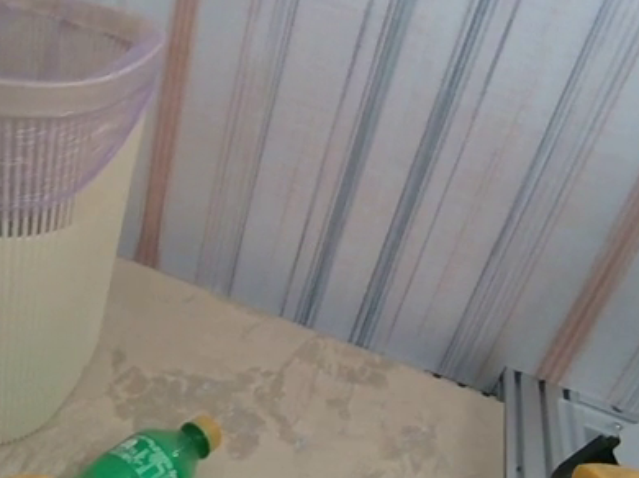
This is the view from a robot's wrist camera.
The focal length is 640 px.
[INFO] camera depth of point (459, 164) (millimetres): 692
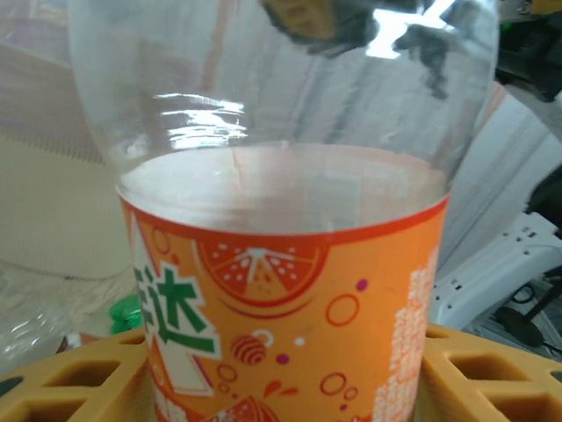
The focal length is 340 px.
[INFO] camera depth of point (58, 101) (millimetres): 343
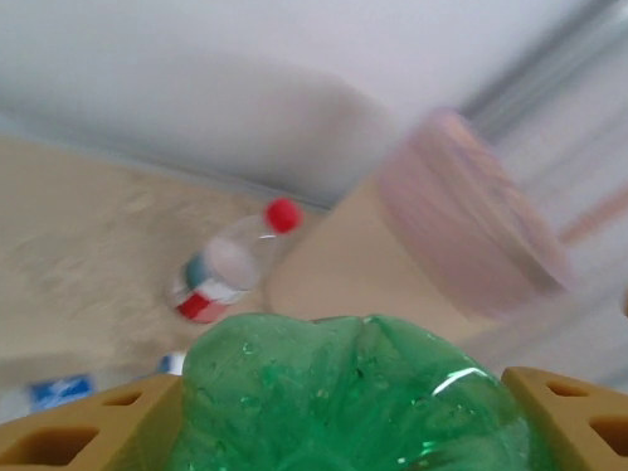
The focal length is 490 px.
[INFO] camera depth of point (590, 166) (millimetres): 806
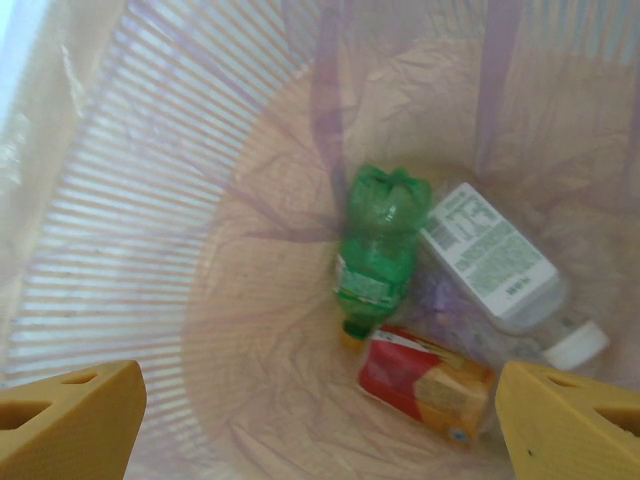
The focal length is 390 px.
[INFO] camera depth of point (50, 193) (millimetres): 221
